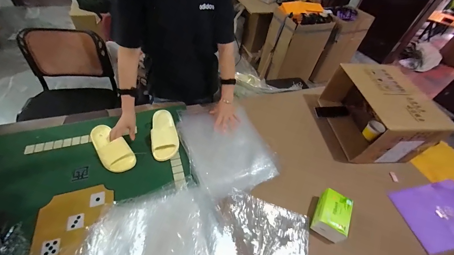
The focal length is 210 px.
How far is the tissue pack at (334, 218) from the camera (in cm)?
69.2
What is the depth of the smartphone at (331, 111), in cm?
105.8
